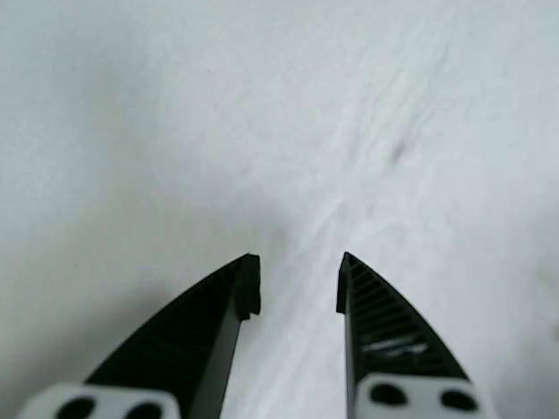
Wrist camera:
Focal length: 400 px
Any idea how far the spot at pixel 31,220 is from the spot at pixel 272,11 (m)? Around 0.149 m.
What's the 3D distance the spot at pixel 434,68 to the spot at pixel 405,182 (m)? The distance is about 0.061 m.
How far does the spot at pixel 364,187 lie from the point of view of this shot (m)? 0.173 m from the camera.
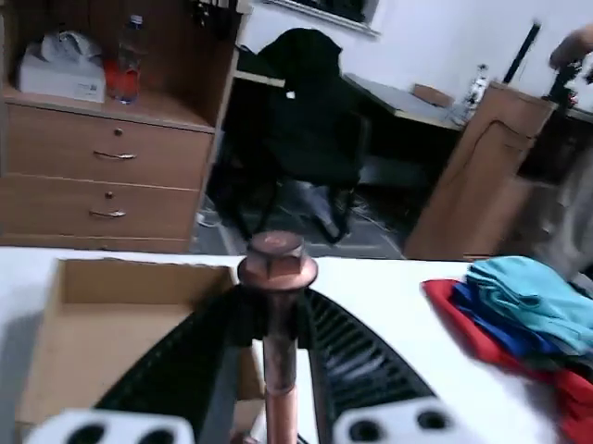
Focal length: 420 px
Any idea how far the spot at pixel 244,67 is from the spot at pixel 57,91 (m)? Around 0.738 m.
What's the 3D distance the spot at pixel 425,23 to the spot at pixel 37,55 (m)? The distance is about 2.107 m.
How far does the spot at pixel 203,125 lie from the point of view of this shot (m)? 1.174 m from the camera.
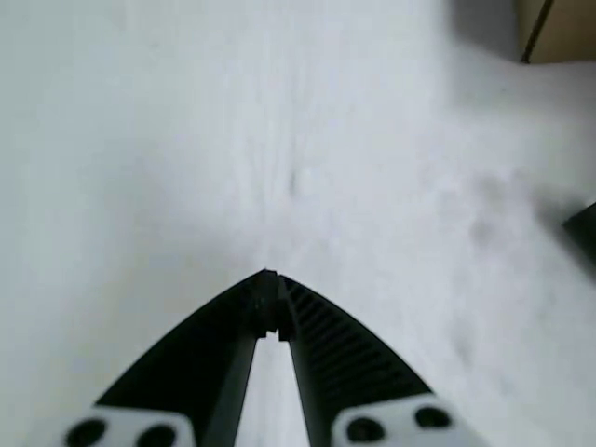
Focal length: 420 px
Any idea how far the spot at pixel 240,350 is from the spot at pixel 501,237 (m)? Around 0.131 m.
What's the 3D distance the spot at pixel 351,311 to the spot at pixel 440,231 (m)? The distance is about 0.054 m.
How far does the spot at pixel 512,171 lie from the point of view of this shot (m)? 0.187 m from the camera.
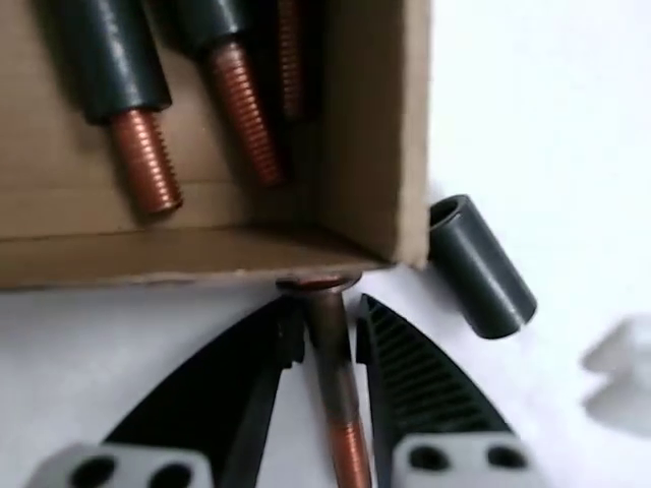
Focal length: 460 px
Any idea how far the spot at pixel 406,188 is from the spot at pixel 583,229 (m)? Around 0.089 m.
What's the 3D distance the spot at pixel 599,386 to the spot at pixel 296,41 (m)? The distance is about 0.131 m.
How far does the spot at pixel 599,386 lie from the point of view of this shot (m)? 0.139 m from the camera.
